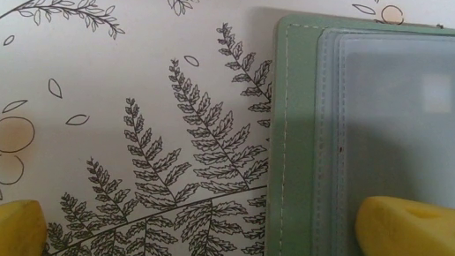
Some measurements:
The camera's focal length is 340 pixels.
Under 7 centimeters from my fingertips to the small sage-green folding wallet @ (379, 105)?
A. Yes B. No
A. Yes
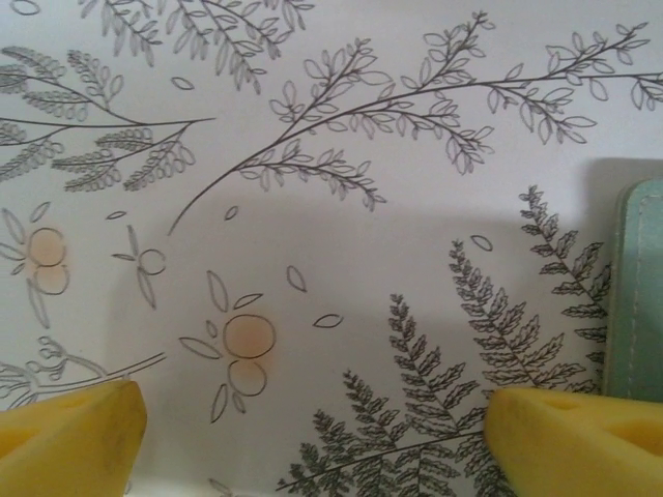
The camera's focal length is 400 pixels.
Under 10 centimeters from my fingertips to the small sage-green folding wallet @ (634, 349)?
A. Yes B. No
A. Yes
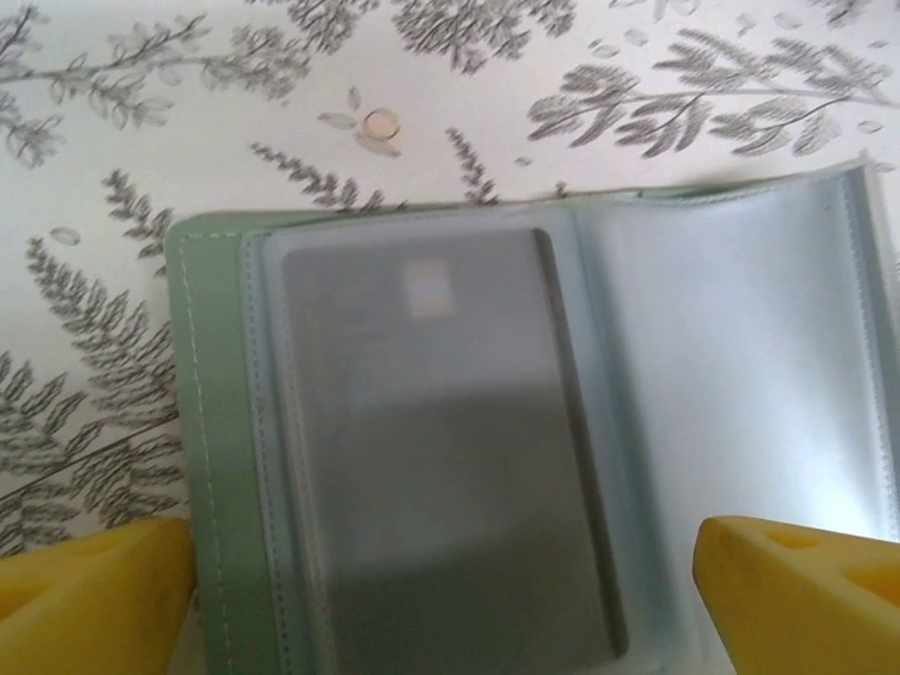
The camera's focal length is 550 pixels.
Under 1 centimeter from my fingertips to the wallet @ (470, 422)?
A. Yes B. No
B. No
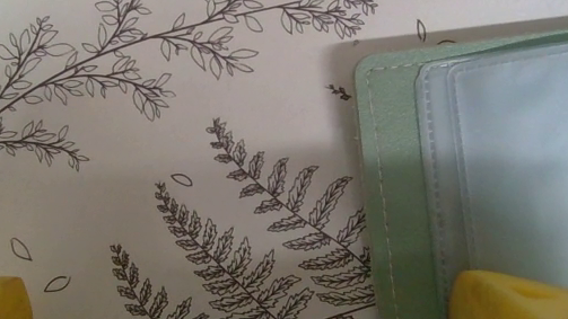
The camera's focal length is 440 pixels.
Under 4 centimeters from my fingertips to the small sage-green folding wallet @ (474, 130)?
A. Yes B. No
B. No
